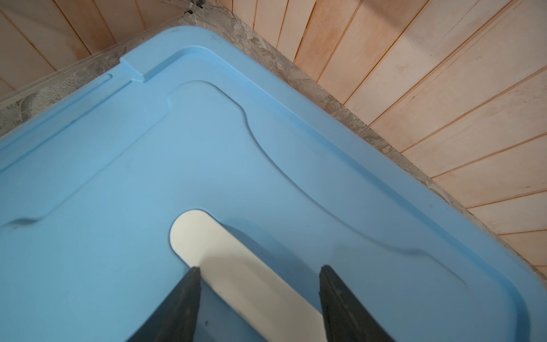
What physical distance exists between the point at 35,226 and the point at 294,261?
0.13 metres

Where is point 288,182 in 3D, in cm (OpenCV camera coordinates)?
(1.8, 0.9, 12.3)

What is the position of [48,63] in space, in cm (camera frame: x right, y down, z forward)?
(-39.8, -18.4, 35.9)

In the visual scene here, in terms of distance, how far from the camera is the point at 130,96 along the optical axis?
0.424 ft

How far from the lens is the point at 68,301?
0.284 feet

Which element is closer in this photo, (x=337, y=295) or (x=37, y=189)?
(x=337, y=295)

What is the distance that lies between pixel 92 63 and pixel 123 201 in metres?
0.38

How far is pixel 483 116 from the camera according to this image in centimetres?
26.6

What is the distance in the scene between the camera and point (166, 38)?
0.480ft

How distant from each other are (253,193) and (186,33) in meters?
0.13

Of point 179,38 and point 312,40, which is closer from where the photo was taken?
point 179,38

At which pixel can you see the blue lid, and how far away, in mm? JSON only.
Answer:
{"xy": [295, 148], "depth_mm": 133}

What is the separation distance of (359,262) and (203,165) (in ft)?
0.36

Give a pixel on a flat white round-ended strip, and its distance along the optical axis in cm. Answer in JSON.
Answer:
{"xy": [207, 236], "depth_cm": 10.3}

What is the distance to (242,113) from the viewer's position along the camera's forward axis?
0.448ft

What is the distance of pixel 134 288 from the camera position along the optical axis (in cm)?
9.2

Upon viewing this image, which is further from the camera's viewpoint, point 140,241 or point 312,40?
point 312,40

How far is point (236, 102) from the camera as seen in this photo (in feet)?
0.46

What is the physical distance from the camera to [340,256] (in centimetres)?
11.3
